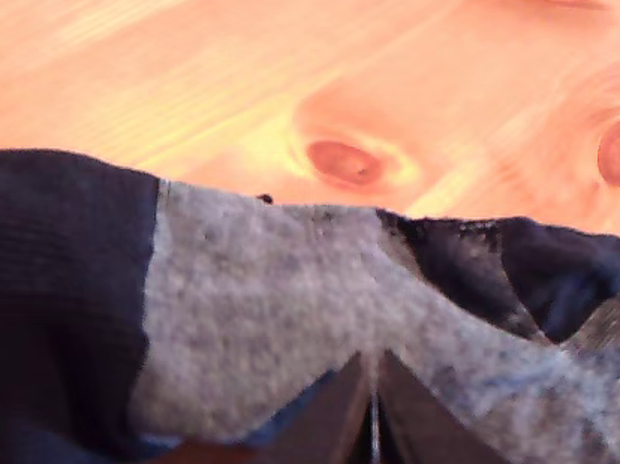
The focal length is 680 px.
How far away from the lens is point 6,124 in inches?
7.30

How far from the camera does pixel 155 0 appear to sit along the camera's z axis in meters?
0.214

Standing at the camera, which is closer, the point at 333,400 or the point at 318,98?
the point at 333,400

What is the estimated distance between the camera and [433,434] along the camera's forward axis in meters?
0.095

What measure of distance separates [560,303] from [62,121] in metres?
0.143

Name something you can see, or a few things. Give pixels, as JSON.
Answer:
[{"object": "grey knit", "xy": [370, 307]}]

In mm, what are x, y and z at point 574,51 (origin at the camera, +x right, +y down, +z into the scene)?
(102, -70, 255)

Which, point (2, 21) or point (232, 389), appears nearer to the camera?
point (232, 389)

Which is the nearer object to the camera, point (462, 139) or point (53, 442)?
point (53, 442)

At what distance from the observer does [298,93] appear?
213mm

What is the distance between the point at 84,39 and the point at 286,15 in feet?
0.210

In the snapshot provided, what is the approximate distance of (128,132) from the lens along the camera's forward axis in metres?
0.193

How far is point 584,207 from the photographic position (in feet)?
0.736

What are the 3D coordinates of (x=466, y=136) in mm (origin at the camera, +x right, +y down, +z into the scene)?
(52, -32, 223)

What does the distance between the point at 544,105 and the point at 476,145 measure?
0.121 ft

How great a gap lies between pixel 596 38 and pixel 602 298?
0.133m

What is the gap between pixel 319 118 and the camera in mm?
211

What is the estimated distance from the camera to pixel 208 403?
0.479ft
